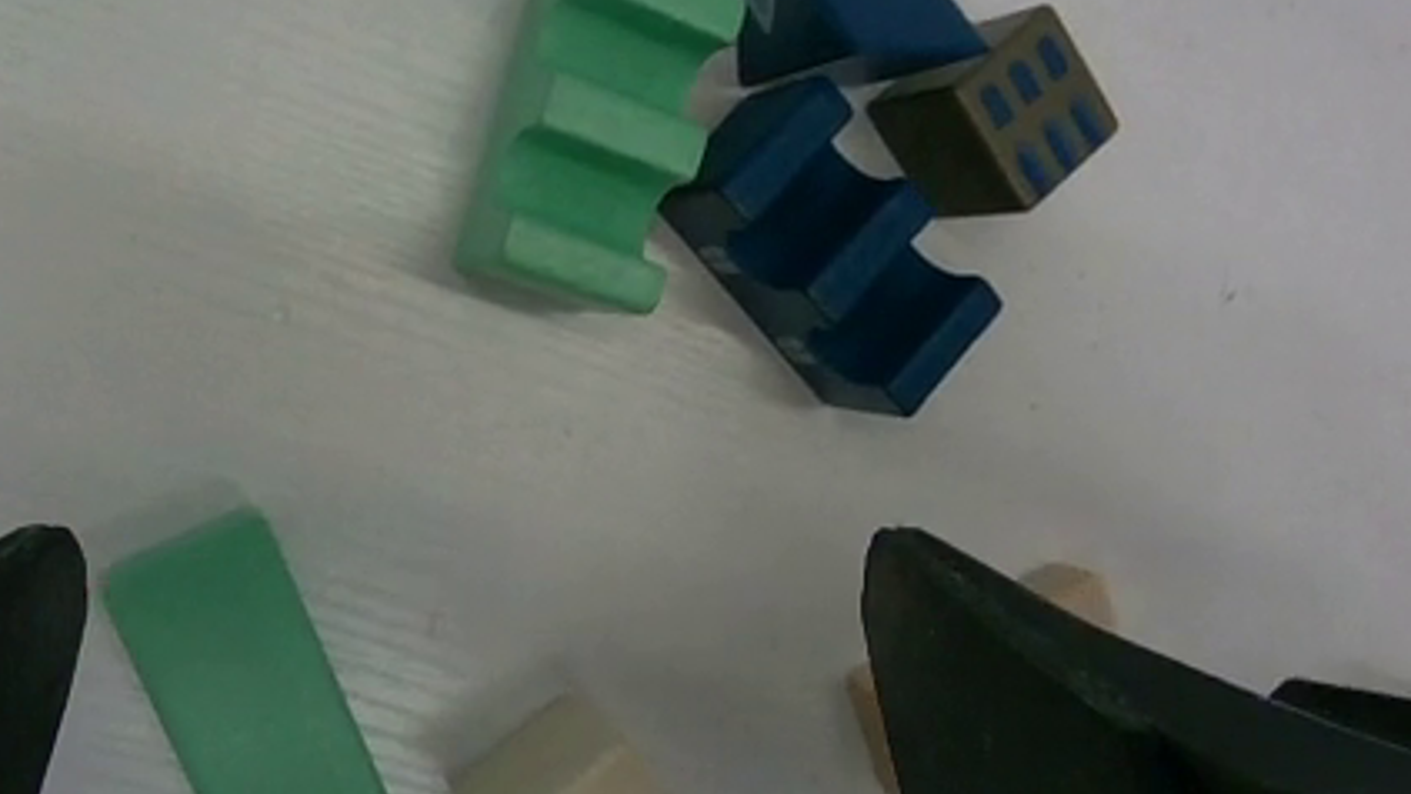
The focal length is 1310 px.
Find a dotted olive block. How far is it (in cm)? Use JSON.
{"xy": [1002, 115], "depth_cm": 24.6}
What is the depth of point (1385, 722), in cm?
30.3
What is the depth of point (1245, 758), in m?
0.079
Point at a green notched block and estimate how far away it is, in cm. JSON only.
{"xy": [595, 115], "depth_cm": 21.9}
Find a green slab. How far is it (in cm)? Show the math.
Pixel: (238, 688)
Edge pixels: (165, 731), (325, 655)
Span in the image = √((325 − 165)² + (731 − 655)²) = 177 px
Real span ≈ 2.9 cm
Distance = focal length × real span / span in the image = 1310 × 2.9 / 177 = 21.5 cm
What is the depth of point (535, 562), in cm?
25.4
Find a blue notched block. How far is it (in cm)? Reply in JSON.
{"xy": [835, 245], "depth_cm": 23.9}
